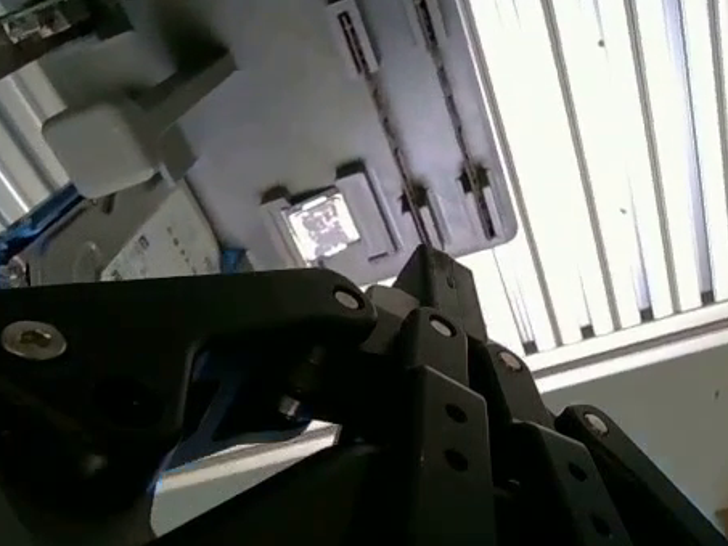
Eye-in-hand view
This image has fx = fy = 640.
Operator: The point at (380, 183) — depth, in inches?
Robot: 14.3 in
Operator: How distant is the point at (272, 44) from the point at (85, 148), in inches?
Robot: 5.6 in
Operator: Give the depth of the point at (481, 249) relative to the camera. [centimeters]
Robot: 37.8 cm
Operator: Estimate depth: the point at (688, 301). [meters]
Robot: 0.395 m
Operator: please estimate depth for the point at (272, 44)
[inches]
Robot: 13.0 in
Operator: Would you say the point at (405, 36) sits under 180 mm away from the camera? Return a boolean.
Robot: false
